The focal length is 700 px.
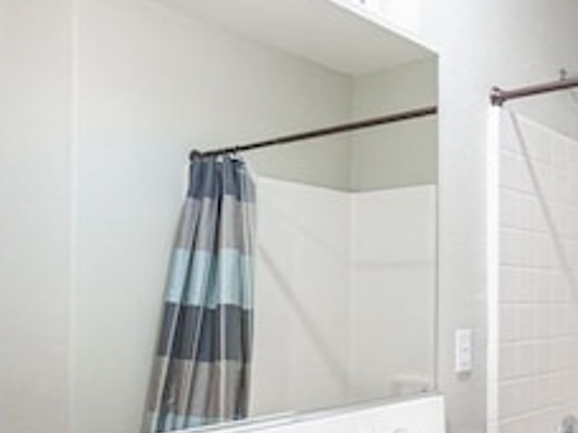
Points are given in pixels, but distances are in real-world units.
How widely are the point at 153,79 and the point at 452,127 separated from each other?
88cm

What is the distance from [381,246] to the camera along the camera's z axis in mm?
1681

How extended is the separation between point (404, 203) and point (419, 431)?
1.87ft

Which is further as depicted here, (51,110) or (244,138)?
(244,138)

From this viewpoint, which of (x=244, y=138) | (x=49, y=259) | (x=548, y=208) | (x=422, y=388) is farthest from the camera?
(x=548, y=208)

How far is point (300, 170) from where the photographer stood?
154 cm

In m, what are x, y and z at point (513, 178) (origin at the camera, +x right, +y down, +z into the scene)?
(0.66, -0.10, 2.02)

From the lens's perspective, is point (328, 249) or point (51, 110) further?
point (328, 249)

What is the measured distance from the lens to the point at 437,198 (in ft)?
5.83

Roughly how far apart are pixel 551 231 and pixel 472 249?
1.57 feet

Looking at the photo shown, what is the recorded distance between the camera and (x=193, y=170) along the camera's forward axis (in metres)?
1.31

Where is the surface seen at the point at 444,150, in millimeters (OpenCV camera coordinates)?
(413, -163, 1816)

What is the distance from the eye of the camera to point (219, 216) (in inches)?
52.7

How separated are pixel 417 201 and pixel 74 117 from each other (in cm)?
90

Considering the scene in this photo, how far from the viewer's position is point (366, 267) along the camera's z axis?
1.65 metres

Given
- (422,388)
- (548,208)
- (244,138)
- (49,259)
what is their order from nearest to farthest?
(49,259), (244,138), (422,388), (548,208)

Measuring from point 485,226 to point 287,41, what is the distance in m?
0.79

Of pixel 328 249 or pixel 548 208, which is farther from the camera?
pixel 548 208

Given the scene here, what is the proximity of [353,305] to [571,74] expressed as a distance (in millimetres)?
1352

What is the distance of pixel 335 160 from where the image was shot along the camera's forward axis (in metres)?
1.61

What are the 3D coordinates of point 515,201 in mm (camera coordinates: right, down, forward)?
(676, -38, 2025)

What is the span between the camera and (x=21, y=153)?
108 centimetres

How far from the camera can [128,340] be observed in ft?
3.84
